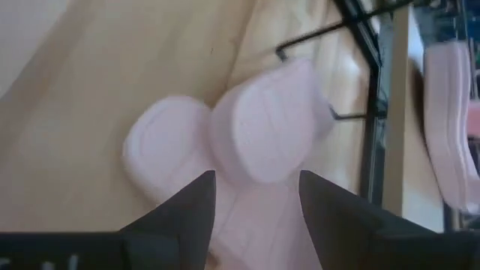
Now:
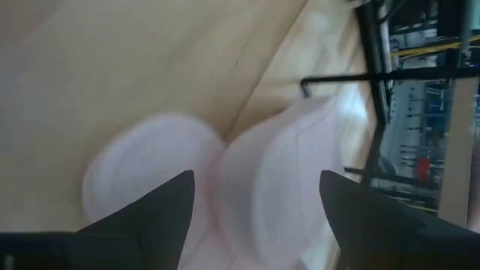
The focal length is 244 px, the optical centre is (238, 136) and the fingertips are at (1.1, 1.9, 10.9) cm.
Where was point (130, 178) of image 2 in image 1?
[152, 149]
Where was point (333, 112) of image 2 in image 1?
[305, 66]
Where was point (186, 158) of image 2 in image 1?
[189, 128]
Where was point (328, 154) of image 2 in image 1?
[304, 100]
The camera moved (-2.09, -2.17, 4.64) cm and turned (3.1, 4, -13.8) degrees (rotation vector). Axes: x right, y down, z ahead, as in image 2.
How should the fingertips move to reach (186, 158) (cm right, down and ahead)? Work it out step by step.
In image 1: (189, 128)
Lens distortion: small
Corrected for the turn = (189, 128) rotated by (-3.1, -4, 13.8) degrees = (173, 127)
Parallax in y = 127 - 158 = -31 px
Pixels from centre = 127 - 136 = -9 px
Depth = (focal length × move down - pixels from centre × move ahead) / parallax = (244 × (-2.17) - (-9) × 4.64) / (-31) = (-529.48 - (-41.76)) / (-31) = -487.72 / (-31) = 15.7 cm
Right of the camera = (x - centre x) × depth / focal length = (186 - 238) × 15.7 / 244 = -3.3 cm
Down from the camera = (y - centre y) × depth / focal length = (158 - 136) × 15.7 / 244 = 1.4 cm
Offset = (right, down, depth) - fingertips = (-3.3, 1.4, 15.7) - (1.1, 1.9, 10.9) = (-4.4, -0.5, 4.8) cm
Would closing now pinch that exact spot? no
